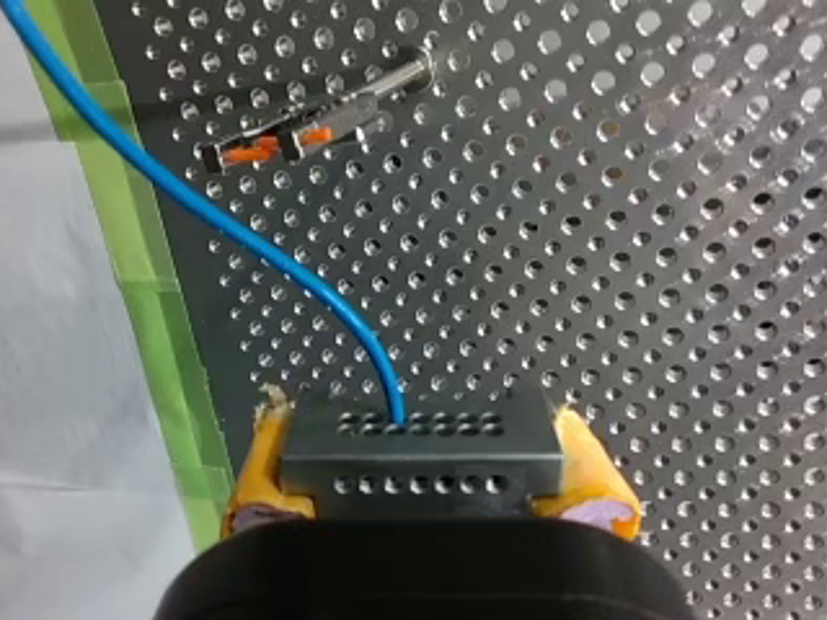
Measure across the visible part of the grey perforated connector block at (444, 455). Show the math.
Actual size ≈ 4.0 cm
Edge pixels: (282, 469), (558, 446)
Size in the image = √((558 − 282)² + (469 − 446)²) = 277 px
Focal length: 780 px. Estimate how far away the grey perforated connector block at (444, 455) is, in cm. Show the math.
Distance from the camera = focal length × actual size ÷ size in the image = 780 × 4.0 ÷ 277 = 11.3 cm
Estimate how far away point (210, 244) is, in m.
0.42
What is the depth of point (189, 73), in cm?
38.1
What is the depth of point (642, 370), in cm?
38.3
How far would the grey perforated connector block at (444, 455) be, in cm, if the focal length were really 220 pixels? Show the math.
Distance from the camera = focal length × actual size ÷ size in the image = 220 × 4.0 ÷ 277 = 3.2 cm
